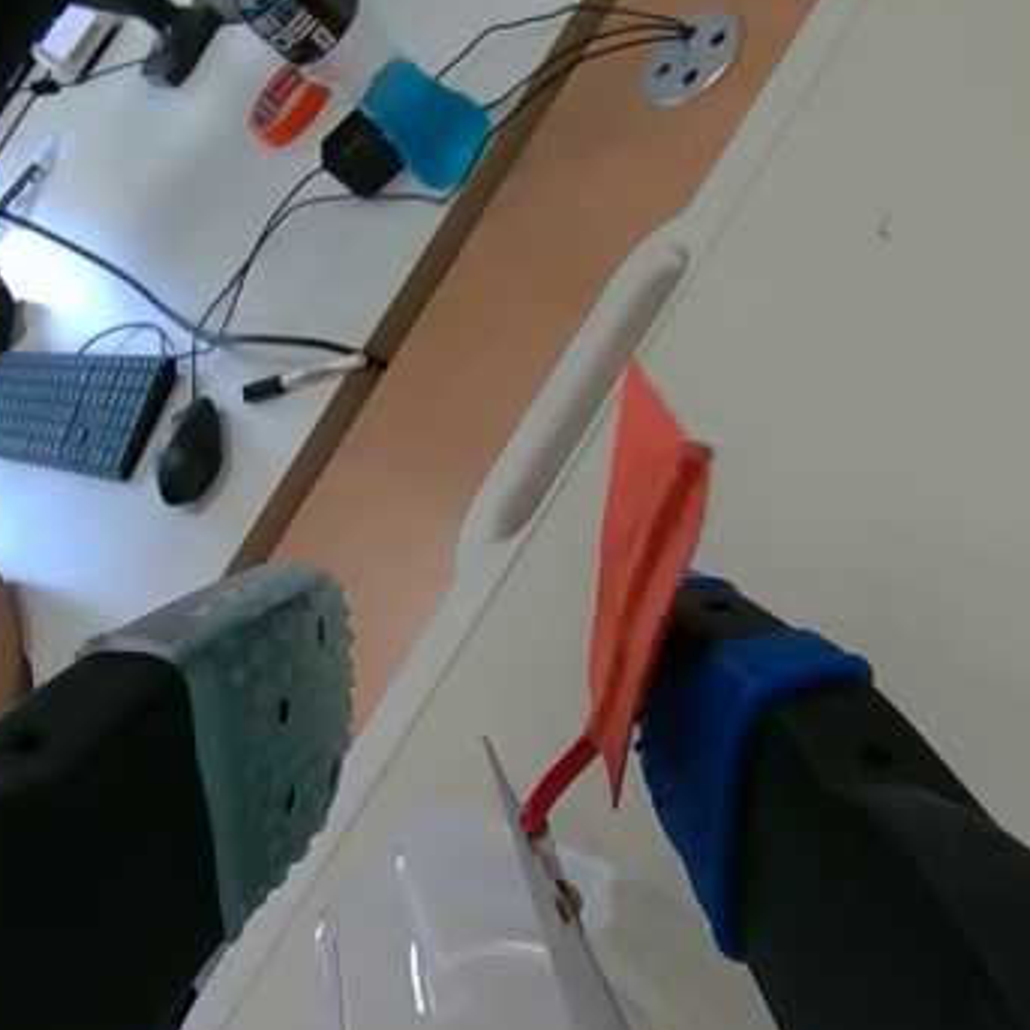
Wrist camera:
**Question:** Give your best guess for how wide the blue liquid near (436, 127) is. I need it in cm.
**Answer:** approx. 5.8 cm

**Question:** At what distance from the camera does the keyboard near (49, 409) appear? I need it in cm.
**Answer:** approx. 114.6 cm

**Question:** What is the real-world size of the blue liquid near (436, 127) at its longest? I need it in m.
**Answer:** approx. 0.088 m

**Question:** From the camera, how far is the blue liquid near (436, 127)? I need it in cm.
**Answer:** approx. 85.3 cm

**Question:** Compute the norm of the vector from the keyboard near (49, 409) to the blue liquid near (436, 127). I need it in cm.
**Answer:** approx. 53.7 cm

